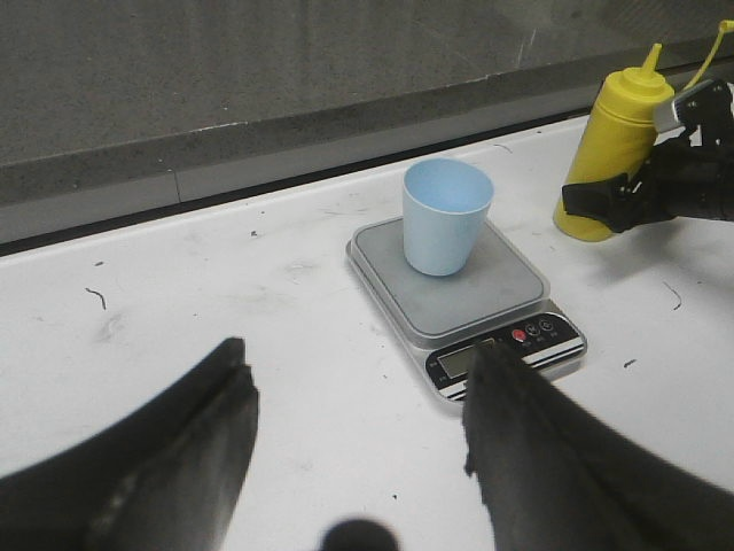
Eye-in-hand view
Check whether the distance from the camera to the spot at pixel (590, 346) exceeds 0.8 metres. No
please estimate depth for the spot at pixel (334, 512)
I need it in m. A rough figure will do. Digits only. 0.38
I'd like to know which is nearer the camera: the spot at pixel (598, 383) or the spot at pixel (516, 130). spot at pixel (598, 383)
Less than 0.9 metres from the camera: is that where the spot at pixel (536, 82) is? Yes
The spot at pixel (512, 274) is how far from the camera, in m? A rough figure will do. Digits only. 0.51
how far between the spot at pixel (590, 346) and the spot at pixel (716, 358)
I need it in m. A rough figure will do. Digits only. 0.11
